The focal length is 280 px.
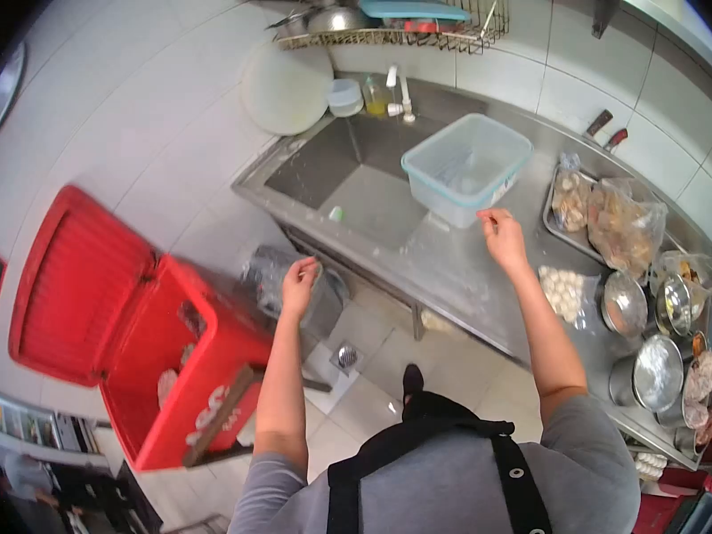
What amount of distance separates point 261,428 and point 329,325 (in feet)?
3.691

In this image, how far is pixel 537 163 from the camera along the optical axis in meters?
0.885

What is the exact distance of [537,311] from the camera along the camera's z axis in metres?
0.342

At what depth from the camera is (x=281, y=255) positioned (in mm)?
1311

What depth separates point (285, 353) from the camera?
1.444 ft

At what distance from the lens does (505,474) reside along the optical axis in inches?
6.18

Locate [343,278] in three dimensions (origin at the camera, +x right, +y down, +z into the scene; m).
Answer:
(-0.066, 0.060, 1.458)

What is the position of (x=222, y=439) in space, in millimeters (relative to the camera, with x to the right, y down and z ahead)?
(-446, 558, 688)

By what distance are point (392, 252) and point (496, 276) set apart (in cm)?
27.5

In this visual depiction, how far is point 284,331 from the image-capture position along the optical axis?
18.37 inches

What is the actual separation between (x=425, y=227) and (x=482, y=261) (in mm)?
175

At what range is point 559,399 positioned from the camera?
0.261 meters

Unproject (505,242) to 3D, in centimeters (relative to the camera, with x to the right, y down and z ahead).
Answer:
(24.2, -4.1, 39.6)

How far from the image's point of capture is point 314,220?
81.3 centimetres

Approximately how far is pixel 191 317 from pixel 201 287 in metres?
0.308

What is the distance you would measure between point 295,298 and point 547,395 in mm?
465

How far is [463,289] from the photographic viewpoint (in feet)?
2.014
